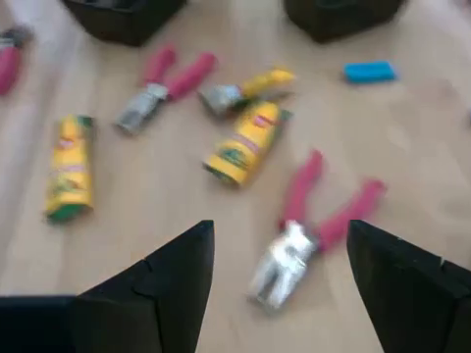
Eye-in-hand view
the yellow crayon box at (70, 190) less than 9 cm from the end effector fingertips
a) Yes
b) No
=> b
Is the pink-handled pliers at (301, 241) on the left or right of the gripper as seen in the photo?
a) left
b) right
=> b
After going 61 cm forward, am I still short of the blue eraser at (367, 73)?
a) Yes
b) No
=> b
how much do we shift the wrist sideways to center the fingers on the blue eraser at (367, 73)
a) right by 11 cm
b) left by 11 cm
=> a
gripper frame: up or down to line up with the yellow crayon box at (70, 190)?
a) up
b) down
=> b
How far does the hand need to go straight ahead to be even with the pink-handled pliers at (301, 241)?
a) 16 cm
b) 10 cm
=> b
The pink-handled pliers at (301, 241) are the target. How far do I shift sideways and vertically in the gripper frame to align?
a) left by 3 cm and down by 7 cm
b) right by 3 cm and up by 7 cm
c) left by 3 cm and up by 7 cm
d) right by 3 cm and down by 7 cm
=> d
